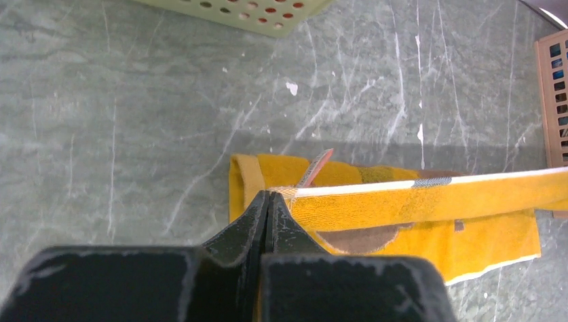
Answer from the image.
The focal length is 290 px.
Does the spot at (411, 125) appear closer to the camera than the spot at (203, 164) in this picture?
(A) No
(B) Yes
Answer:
A
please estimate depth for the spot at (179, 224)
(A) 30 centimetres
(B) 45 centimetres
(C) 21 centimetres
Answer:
C
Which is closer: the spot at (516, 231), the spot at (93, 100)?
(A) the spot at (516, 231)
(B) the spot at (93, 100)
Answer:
B
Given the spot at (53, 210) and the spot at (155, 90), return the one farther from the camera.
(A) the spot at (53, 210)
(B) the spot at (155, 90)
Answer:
B
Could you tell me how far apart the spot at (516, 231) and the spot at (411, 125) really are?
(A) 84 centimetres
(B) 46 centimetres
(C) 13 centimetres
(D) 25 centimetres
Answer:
D
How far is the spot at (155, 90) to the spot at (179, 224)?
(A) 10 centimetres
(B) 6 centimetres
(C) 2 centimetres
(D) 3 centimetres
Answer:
A
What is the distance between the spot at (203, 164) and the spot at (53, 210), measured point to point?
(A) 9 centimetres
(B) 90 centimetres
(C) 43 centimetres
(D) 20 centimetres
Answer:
A
